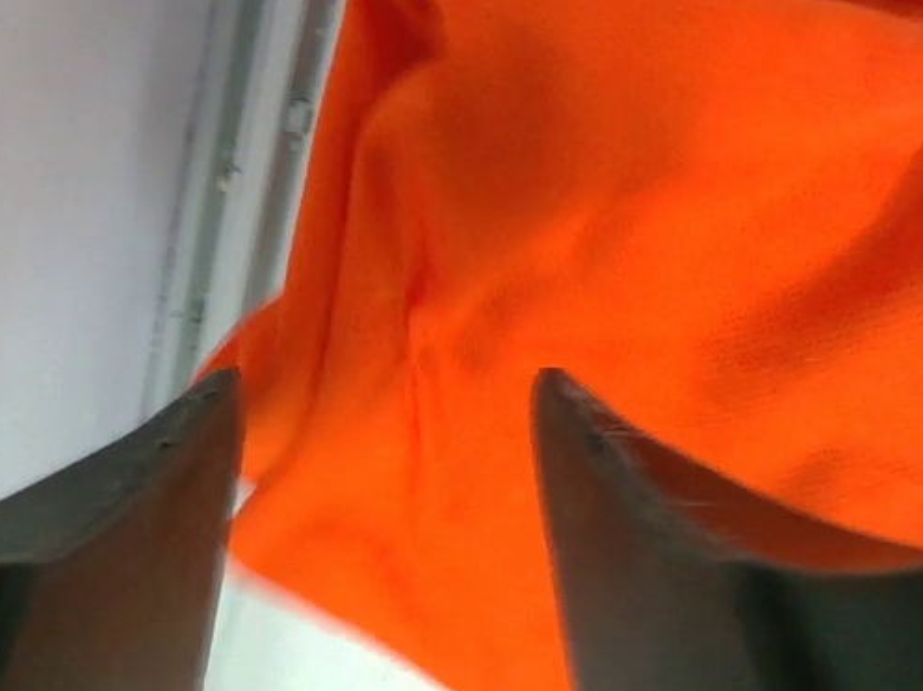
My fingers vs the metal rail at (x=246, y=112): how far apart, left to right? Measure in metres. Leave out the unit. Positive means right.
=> -0.042
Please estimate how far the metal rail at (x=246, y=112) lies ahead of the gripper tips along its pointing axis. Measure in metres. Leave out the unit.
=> 0.107
